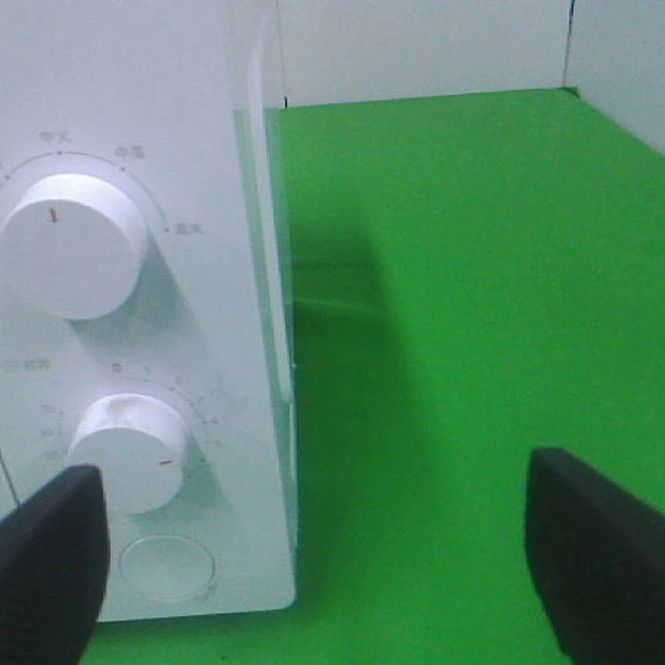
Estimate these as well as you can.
Operator: Would you be wrong to say the microwave located at (68,264) is in neither the centre nor the left of the picture?
Robot: yes
Operator: If I flick the microwave located at (68,264) sideways toward whichever left-or-right border of the image is farthest, does it go right or left?
Robot: right
Operator: If a marble started at the round flush button located at (169,566) and rolled straight toward the right edge of the photo, would it cross the photo's centre line?
Robot: yes
Operator: If the camera were level and pointing due south, would the round flush button located at (169,566) be toward the east or west?
Robot: east
